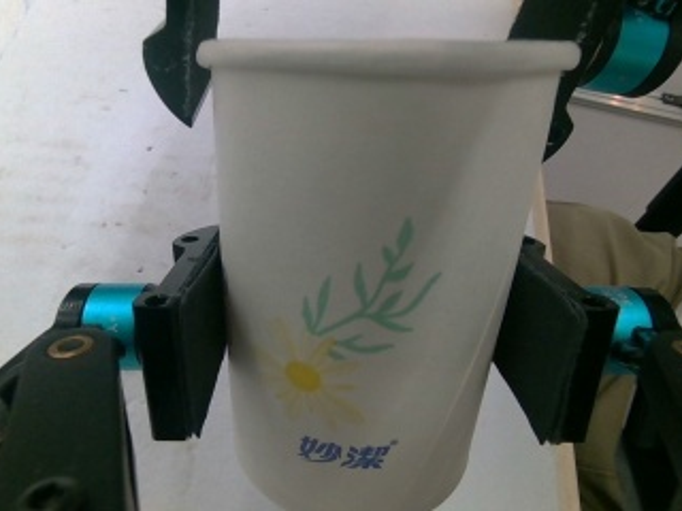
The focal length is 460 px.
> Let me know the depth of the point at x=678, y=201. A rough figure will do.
0.42 m, roughly.
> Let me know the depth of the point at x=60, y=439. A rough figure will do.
0.05 m, roughly.
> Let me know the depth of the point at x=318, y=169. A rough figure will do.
0.06 m, roughly.
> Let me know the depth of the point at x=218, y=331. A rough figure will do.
0.08 m, roughly.
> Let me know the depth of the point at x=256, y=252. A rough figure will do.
0.07 m, roughly.
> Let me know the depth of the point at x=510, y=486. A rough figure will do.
0.18 m, roughly.
